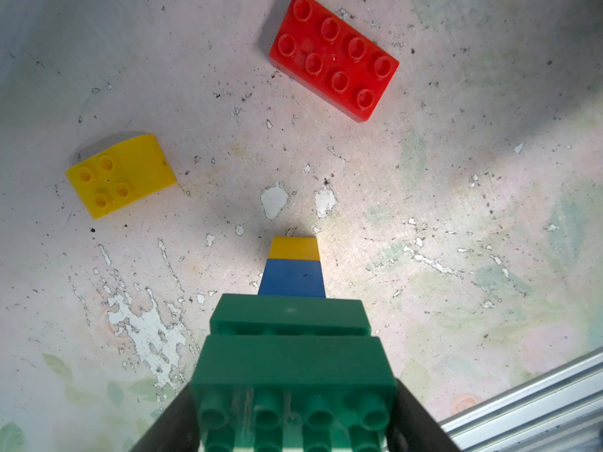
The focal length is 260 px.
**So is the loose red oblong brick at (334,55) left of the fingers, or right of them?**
right

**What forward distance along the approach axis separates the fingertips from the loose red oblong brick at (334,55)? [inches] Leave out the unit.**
4.0

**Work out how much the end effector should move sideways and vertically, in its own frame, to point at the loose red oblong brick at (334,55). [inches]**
right: 0.9, up: 4.1

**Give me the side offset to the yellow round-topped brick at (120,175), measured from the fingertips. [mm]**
left: 105

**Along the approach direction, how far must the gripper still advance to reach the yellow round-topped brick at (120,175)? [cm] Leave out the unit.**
9.7

